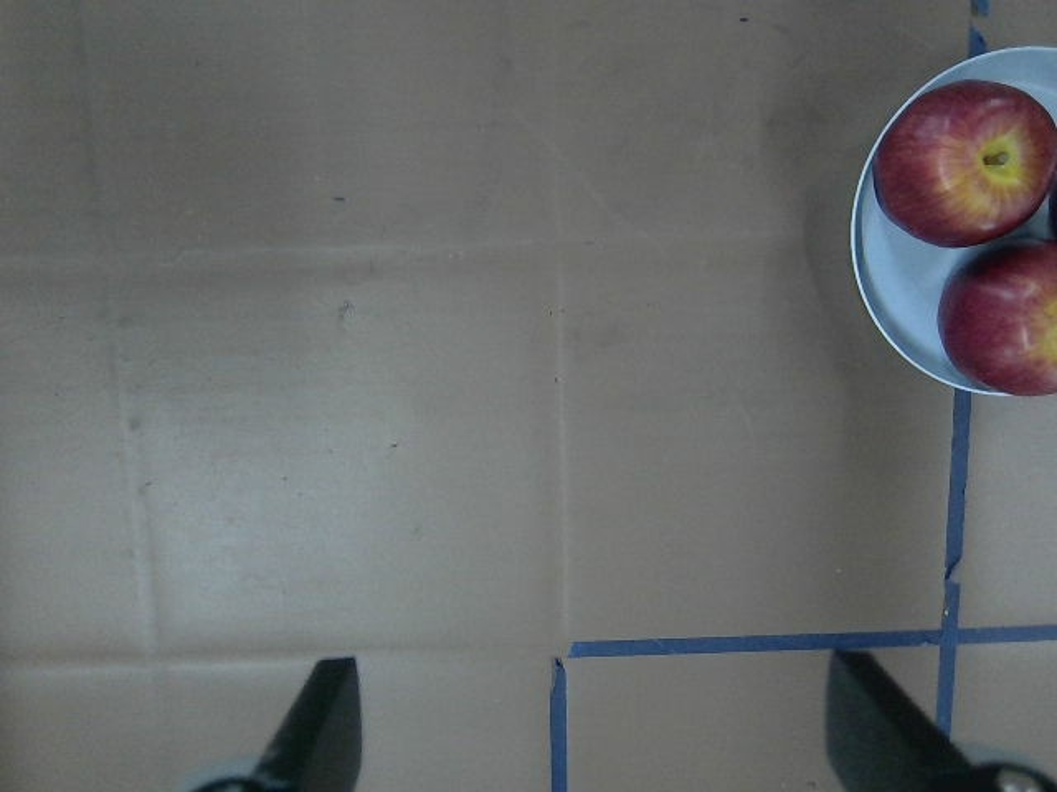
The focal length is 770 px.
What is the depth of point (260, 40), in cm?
40.7
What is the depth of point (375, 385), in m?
0.433
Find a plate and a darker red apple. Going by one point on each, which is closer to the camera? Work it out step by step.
Plate: at (900, 271), depth: about 41.9 cm
Darker red apple: at (966, 157), depth: about 35.0 cm
Comparison: 35.0 < 41.9
Closer: darker red apple
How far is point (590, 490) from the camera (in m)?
0.443
